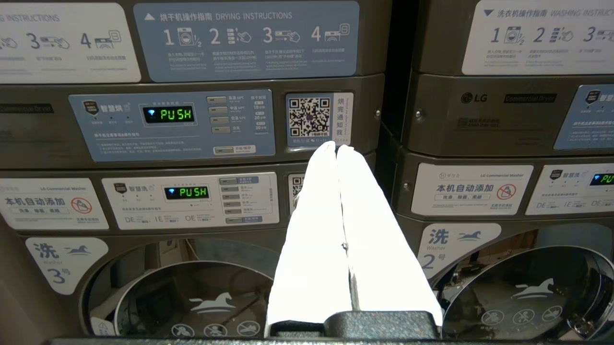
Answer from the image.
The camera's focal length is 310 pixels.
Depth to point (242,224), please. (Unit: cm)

55.8 centimetres

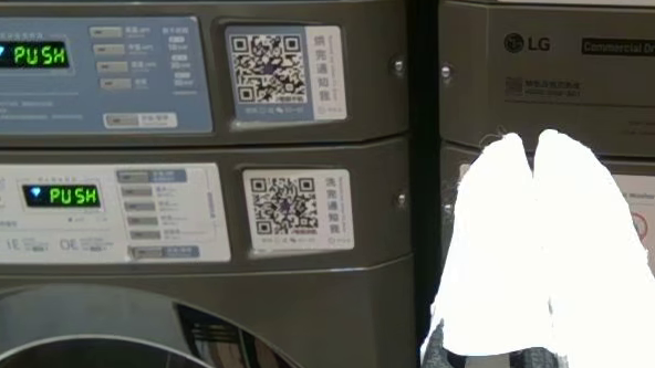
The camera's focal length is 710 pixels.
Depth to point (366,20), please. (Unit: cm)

63.5 centimetres

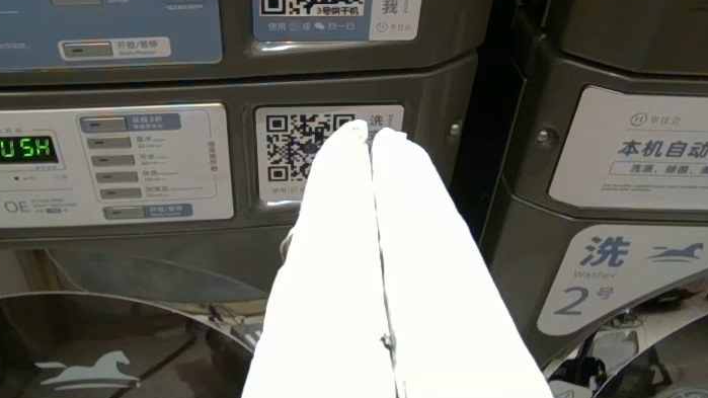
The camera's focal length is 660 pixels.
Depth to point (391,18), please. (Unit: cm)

40.3 centimetres

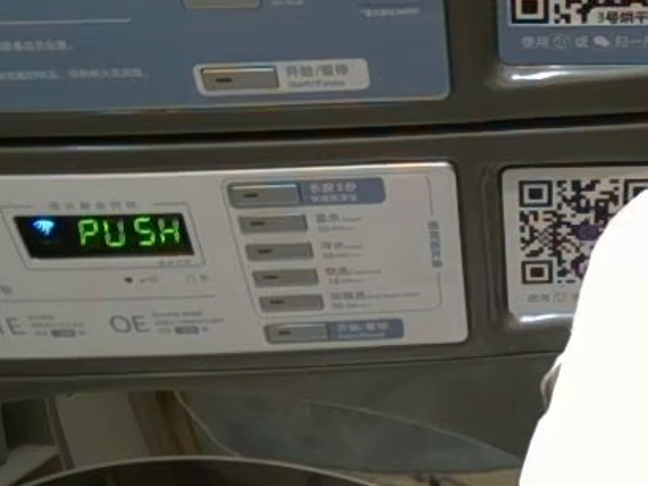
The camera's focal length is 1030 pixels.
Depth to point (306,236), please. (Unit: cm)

46.2 centimetres

